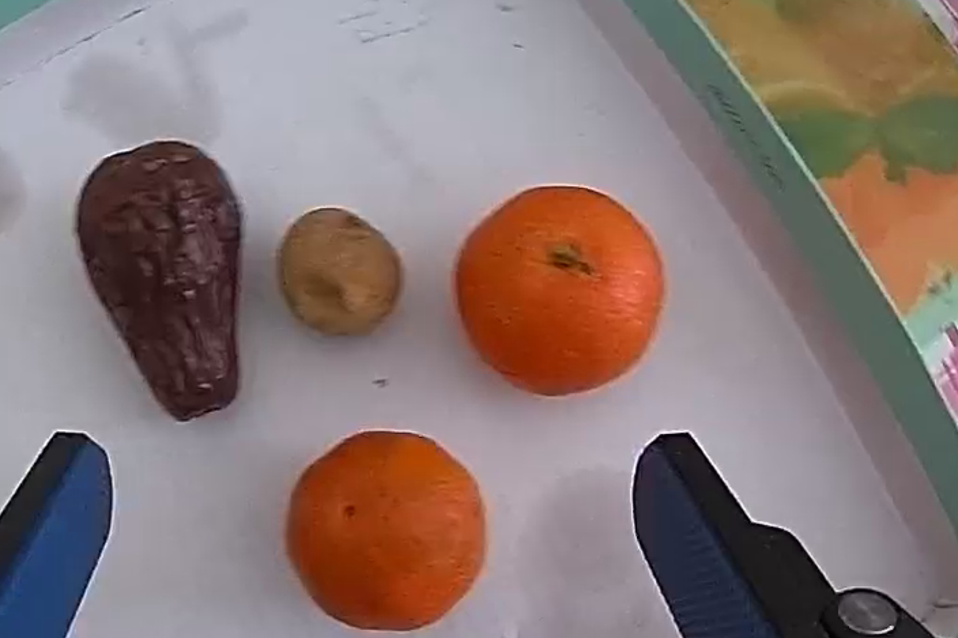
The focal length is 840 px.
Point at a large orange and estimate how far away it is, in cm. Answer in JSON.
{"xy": [558, 287], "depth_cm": 13.4}
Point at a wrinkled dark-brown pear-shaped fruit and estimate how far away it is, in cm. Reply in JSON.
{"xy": [168, 272], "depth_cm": 14.8}
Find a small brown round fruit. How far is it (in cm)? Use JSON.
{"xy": [340, 272], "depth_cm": 14.9}
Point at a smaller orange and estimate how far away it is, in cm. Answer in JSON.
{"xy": [388, 531], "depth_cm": 12.4}
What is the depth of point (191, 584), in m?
0.15
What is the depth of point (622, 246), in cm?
13.5
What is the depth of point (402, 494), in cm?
12.7
